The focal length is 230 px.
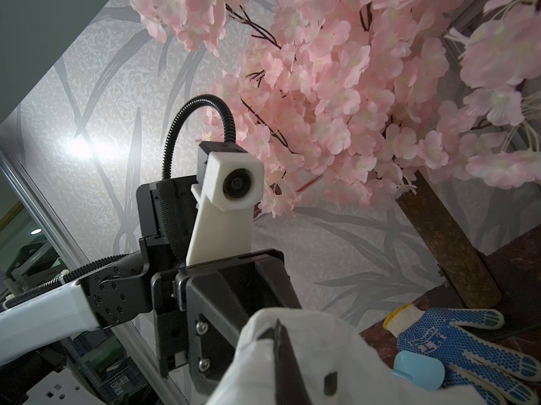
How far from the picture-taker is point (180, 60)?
0.549 metres

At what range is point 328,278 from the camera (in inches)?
22.33

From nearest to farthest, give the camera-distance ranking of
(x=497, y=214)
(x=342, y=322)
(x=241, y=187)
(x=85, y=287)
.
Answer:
(x=342, y=322) < (x=241, y=187) < (x=85, y=287) < (x=497, y=214)

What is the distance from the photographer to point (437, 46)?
249mm

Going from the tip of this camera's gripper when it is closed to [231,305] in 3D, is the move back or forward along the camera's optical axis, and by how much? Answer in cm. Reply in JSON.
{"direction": "forward", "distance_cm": 2.8}

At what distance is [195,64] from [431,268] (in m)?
0.712

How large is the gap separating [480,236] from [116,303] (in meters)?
0.677

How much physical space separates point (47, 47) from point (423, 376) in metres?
1.009

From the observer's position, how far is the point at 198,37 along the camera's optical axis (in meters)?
0.297

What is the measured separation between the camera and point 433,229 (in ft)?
1.149

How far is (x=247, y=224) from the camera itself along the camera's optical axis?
0.559ft

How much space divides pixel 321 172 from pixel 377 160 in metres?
0.075

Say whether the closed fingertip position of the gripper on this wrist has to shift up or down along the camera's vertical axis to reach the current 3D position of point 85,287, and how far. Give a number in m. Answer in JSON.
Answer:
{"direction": "down", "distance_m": 0.027}

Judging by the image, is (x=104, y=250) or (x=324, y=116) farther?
(x=104, y=250)

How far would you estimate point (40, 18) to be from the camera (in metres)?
0.547

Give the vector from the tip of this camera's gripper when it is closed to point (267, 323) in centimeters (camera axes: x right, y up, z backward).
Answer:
(-0.2, 0.7, 0.7)

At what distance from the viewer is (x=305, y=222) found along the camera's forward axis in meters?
0.560

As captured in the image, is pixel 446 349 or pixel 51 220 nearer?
pixel 446 349

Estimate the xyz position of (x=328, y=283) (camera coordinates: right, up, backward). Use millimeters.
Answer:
(145, -190, -568)

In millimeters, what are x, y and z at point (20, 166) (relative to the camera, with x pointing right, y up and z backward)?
(-694, 93, -631)

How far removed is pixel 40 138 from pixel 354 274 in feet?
2.935

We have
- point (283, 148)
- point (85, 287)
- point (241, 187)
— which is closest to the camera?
point (241, 187)

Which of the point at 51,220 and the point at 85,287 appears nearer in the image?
the point at 85,287

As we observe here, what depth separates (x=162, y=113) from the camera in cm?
57.0

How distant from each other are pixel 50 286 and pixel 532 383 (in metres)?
0.553

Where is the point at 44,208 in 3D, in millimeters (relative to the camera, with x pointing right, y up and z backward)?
(-622, -15, -625)

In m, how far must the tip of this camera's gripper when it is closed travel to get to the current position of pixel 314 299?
0.526
